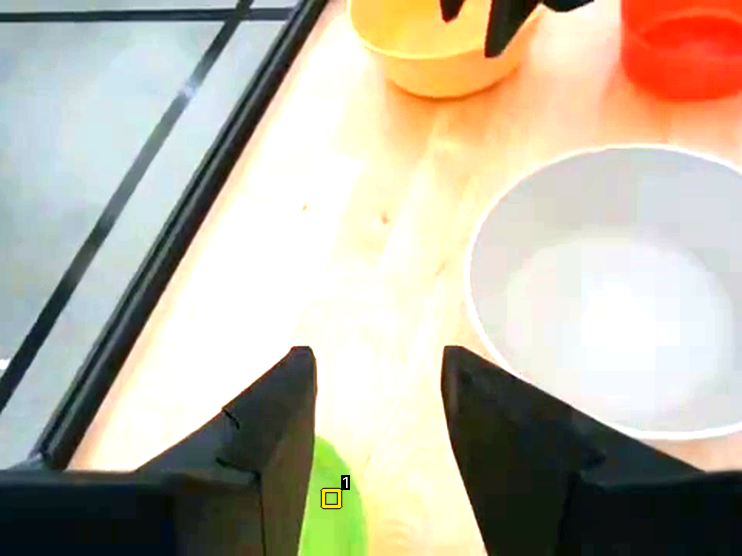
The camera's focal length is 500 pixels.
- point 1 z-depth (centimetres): 30.2
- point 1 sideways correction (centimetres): left: 1.4
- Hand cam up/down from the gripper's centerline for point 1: down
